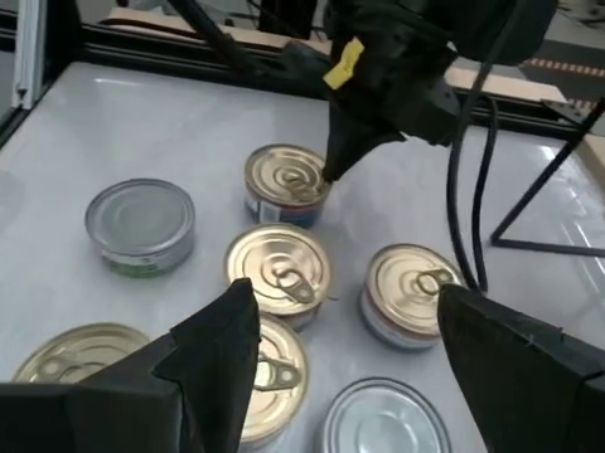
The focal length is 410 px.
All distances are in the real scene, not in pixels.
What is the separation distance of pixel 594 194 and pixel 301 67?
45.4 cm

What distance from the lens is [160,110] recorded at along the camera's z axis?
0.497 meters

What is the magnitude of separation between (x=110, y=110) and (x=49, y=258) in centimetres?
21.4

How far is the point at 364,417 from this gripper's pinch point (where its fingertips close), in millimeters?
193

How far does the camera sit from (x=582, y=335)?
0.374 meters

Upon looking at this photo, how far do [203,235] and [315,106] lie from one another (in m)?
0.268

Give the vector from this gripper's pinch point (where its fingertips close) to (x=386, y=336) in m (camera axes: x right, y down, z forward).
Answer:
(0.053, 0.070, 0.215)

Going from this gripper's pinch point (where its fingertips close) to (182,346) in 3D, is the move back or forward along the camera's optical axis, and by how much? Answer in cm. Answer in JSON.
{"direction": "back", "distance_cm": 3.9}

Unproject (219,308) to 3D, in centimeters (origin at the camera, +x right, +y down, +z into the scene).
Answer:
(-1.8, 1.8, 8.8)

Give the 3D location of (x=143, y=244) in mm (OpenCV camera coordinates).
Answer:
(-126, 15, 327)

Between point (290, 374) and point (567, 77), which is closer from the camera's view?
point (290, 374)

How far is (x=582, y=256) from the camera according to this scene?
0.444 metres

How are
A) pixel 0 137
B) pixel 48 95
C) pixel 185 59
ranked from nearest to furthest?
pixel 0 137
pixel 48 95
pixel 185 59

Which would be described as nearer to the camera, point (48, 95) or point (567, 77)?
point (48, 95)

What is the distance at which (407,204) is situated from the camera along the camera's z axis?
1.493ft

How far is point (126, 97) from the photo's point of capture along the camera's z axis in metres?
0.503

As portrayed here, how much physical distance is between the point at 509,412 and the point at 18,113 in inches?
21.48

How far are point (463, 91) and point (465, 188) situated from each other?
227mm

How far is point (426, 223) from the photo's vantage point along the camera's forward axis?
440mm

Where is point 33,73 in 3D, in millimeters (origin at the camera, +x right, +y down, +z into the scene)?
(-302, -172, 463)

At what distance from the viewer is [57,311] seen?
0.315 m

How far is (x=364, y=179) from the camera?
0.473 metres

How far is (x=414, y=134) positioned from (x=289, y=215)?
0.132 m

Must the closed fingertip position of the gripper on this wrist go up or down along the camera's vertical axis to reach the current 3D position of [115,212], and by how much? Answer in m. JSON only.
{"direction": "up", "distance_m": 0.031}

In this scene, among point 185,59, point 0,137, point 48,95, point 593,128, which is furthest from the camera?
point 185,59

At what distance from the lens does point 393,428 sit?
26.5cm

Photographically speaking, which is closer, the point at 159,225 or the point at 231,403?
the point at 231,403
